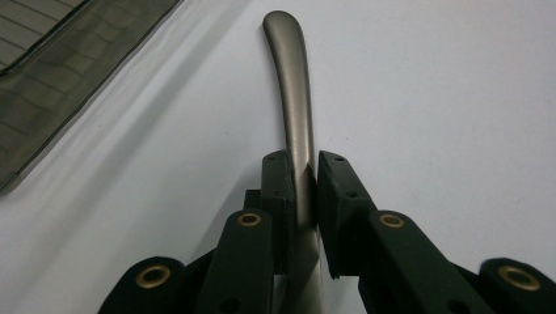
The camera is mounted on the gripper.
Do you have the flat handle in sight? Return a boolean. true
